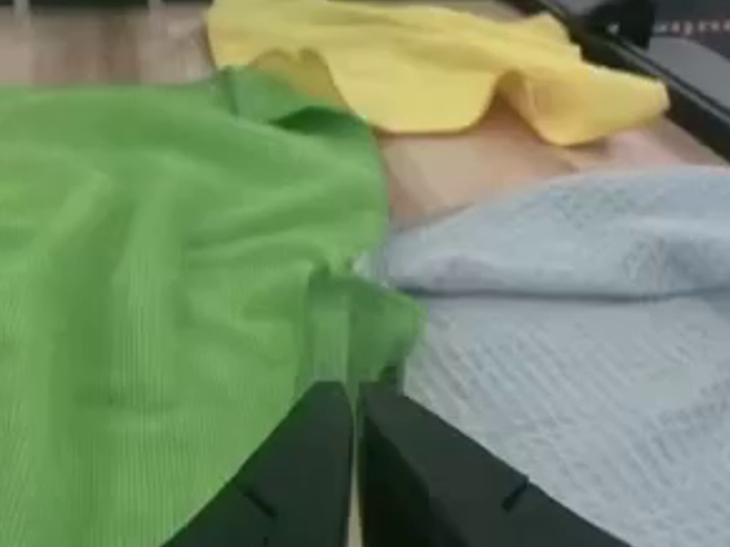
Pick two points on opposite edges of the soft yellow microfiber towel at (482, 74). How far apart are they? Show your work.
Real size ≈ 30.4 cm
Opposite edges: (211, 47), (665, 93)
Apparent size = √((665 − 211)² + (93 − 47)²) = 456 px
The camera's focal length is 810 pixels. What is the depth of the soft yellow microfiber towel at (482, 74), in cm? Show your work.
Depth = focal length × real size / apparent size = 810 × 30.4 / 456 = 54.0 cm
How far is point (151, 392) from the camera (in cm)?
29.1
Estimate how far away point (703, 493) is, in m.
0.259
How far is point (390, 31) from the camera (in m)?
0.624
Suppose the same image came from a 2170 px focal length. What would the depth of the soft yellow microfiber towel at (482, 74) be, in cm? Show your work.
Depth = focal length × real size / apparent size = 2170 × 30.4 / 456 = 144.7 cm
